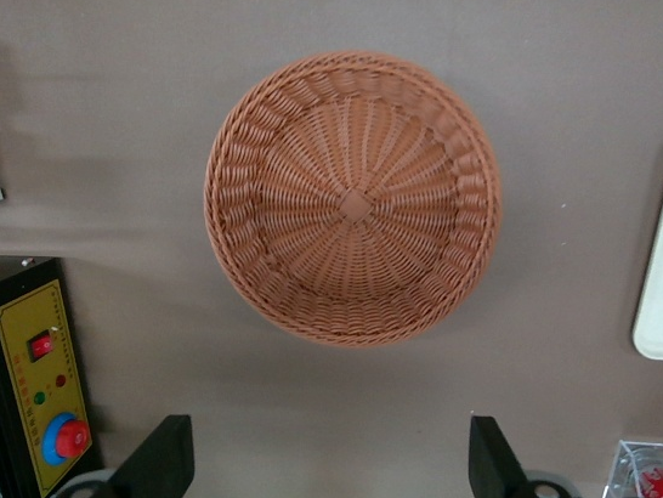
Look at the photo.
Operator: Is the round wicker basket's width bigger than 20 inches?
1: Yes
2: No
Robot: 2
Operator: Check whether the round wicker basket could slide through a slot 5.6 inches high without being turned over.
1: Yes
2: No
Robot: 1
